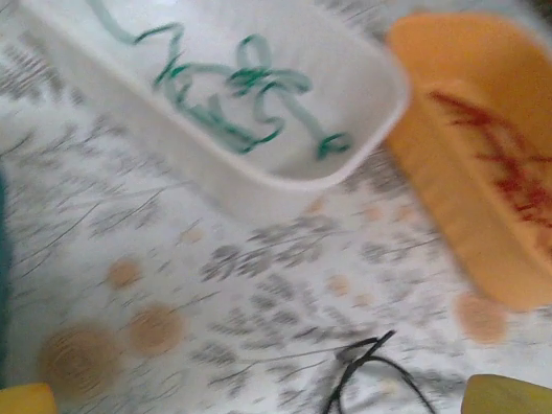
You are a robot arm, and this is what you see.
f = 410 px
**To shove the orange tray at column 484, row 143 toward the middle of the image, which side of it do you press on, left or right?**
right

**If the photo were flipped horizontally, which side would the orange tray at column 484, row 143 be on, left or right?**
left

